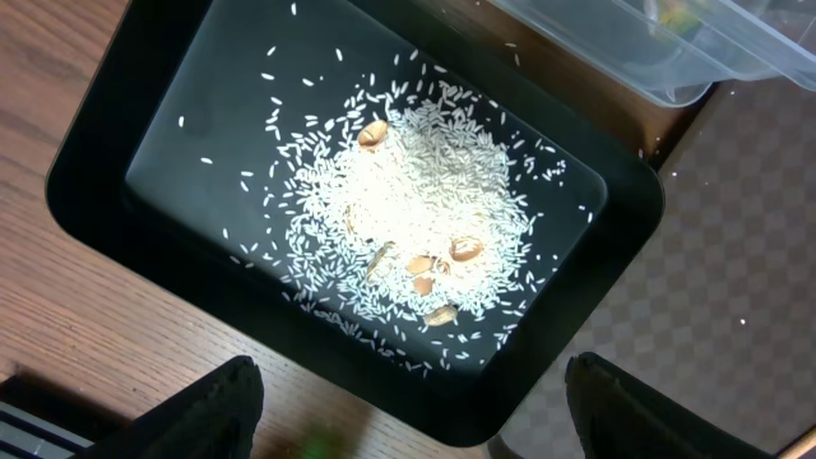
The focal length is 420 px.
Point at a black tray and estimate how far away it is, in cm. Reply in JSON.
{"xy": [145, 203], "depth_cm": 24.2}
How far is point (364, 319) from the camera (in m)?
0.258
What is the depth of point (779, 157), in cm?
24.1
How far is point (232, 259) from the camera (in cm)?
25.0
